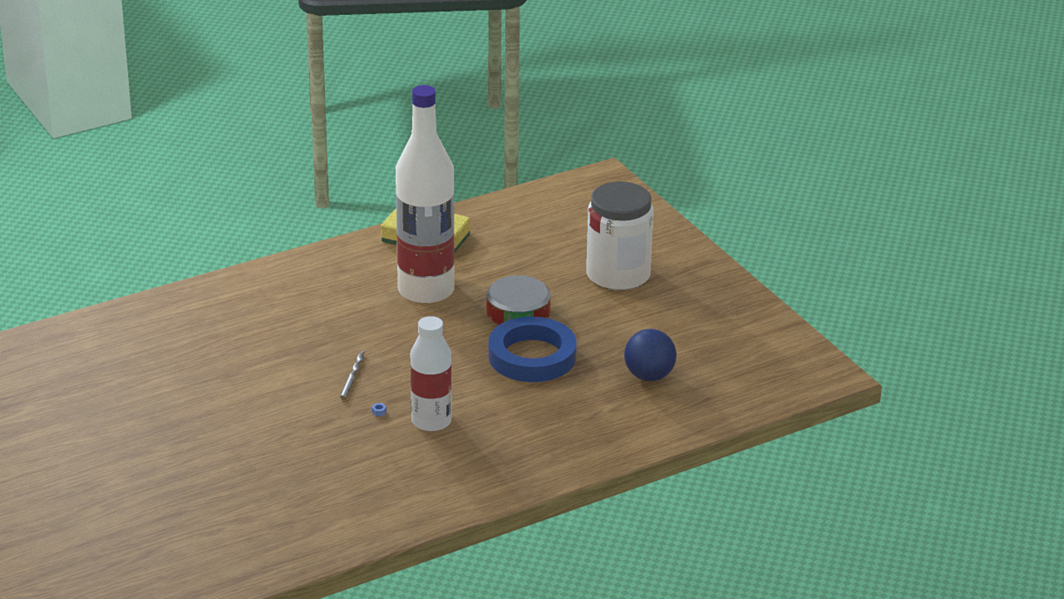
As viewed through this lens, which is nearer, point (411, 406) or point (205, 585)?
point (205, 585)

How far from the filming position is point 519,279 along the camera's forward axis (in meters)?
3.291

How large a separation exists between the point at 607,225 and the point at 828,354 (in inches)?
13.27

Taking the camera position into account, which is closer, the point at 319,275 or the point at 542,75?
the point at 319,275

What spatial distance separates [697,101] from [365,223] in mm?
856

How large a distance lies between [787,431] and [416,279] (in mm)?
540

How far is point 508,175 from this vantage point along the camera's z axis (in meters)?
4.961

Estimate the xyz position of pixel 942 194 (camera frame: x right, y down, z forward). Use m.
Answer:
(0.834, -0.214, 5.038)

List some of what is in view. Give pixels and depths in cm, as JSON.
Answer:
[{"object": "ball", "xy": [650, 354], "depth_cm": 311.9}, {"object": "jar", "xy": [619, 235], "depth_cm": 328.1}]

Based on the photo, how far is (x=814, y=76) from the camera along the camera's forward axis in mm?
5449

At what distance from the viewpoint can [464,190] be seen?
16.487 ft

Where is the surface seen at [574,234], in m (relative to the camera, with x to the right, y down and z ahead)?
(0.060, -0.091, 3.454)

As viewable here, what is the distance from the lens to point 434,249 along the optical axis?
3261 millimetres

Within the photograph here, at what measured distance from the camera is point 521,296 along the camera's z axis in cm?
325.7

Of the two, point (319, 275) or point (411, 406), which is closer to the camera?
point (411, 406)

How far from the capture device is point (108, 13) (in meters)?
5.089

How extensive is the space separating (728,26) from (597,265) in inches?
95.16

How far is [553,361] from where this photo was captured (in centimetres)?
315.4
